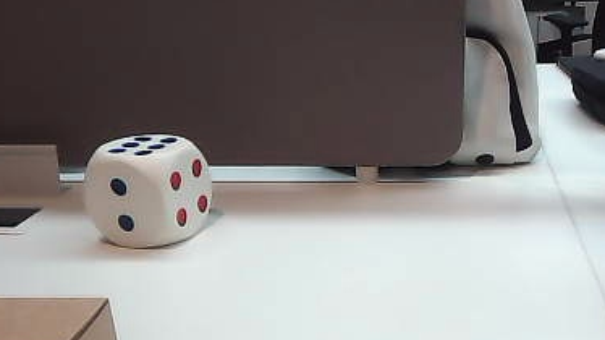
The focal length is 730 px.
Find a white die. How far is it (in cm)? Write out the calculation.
Position in the image: (149, 182)
Endpoints: (84, 191), (211, 191)
Span in the image = 211 − 84 = 127 px
True span ≈ 10.6 cm
Depth = focal length × true span / span in the image = 730 × 10.6 / 127 = 60.9 cm
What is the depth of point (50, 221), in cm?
70.5
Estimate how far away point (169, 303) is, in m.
0.54
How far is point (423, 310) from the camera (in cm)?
51.6
